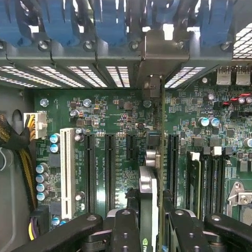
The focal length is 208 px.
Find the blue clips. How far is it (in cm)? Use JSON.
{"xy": [111, 21], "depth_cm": 7.8}
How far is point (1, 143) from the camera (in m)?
0.137
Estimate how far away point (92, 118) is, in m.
0.202
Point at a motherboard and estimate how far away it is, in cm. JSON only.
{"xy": [111, 110], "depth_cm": 20.2}
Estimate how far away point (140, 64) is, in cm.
10.3
